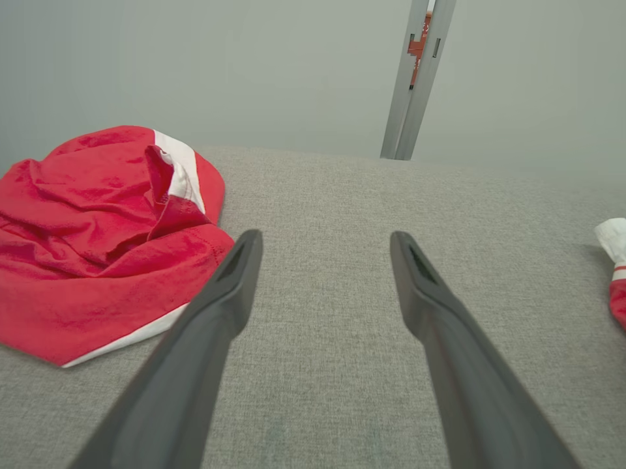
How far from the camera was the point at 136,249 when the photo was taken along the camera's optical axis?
20.4 cm

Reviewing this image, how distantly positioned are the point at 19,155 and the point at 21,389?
84.2cm

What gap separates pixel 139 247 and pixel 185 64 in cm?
56.5

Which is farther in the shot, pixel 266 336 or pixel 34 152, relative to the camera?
pixel 34 152

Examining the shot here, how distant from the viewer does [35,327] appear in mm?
176

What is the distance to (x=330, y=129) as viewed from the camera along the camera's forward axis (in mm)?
704

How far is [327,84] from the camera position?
2.124ft

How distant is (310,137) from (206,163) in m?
0.421

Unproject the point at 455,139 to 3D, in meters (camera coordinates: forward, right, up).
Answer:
(0.715, 0.325, 0.218)

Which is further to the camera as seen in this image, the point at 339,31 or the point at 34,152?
the point at 34,152

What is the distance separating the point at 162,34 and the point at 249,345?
653 mm

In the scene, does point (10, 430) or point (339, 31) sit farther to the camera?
point (339, 31)

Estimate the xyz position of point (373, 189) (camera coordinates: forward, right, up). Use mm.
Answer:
(347, 67, 50)

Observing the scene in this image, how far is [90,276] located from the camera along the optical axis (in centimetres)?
19.7

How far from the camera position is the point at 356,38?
0.596 metres

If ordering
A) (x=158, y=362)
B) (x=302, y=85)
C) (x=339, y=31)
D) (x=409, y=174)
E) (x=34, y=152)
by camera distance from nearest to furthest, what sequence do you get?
1. (x=158, y=362)
2. (x=409, y=174)
3. (x=339, y=31)
4. (x=302, y=85)
5. (x=34, y=152)

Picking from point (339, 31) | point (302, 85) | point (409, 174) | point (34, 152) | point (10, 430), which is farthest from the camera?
point (34, 152)

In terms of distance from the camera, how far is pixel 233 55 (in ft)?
2.019

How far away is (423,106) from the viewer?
2.208 ft

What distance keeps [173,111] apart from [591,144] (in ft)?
3.141

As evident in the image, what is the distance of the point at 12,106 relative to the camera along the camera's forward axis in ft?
2.197

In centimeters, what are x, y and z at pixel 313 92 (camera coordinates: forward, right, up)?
(65.7, 0.1, 29.8)

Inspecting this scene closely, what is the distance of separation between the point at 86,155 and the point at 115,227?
0.326 ft
